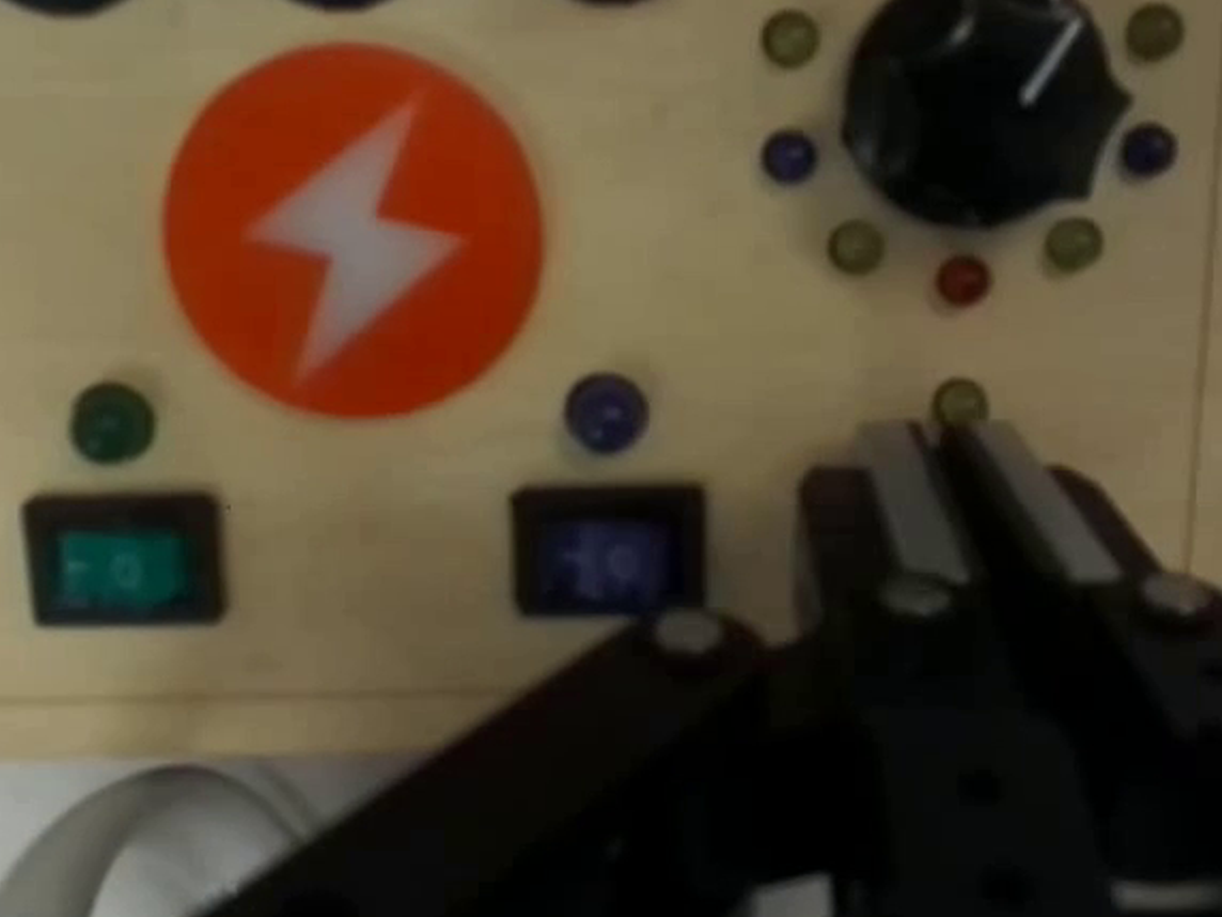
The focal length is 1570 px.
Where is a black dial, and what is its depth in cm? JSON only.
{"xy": [985, 101], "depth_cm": 14.6}
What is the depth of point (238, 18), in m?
0.162
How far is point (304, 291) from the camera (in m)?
0.167
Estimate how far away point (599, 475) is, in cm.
17.1
